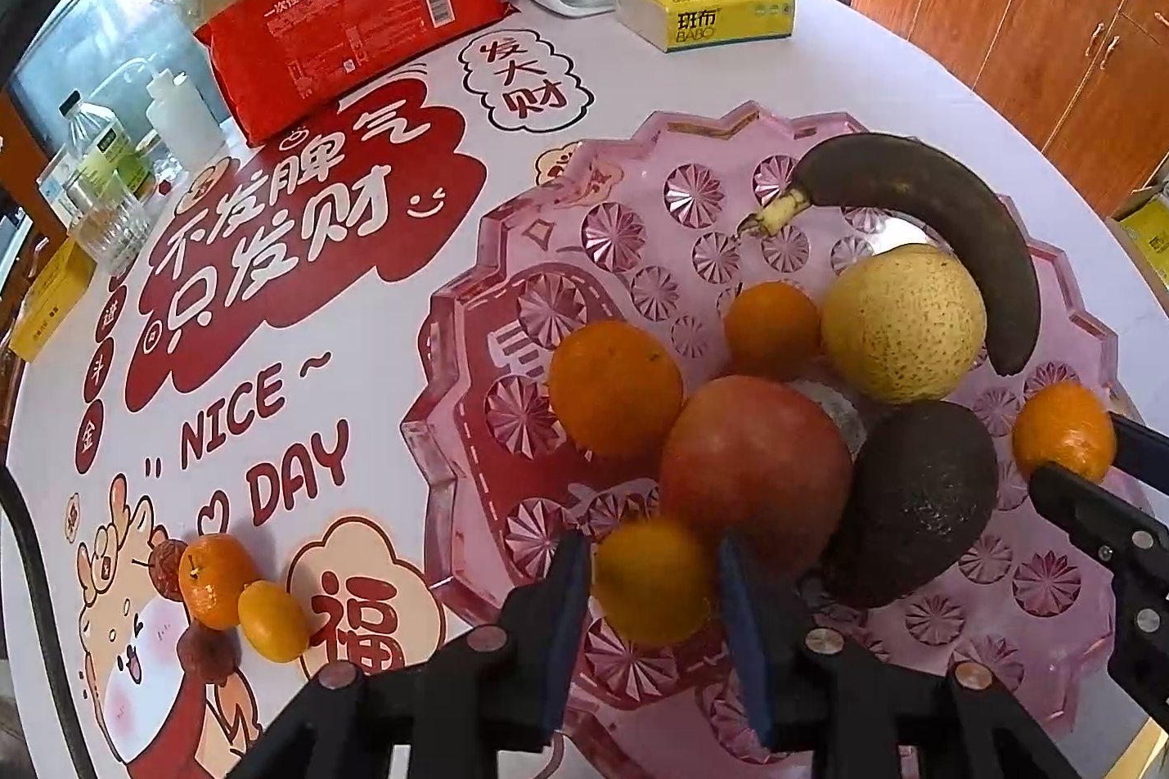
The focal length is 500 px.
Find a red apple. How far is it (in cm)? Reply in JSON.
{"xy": [753, 456], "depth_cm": 13.7}
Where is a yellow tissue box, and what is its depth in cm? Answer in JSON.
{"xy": [708, 13], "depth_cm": 30.8}
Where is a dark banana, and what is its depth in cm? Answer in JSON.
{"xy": [954, 214], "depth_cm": 16.9}
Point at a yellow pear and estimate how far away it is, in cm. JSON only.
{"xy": [900, 321], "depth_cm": 15.0}
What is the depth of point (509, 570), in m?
0.131
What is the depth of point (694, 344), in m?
0.215
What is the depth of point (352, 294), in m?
0.241
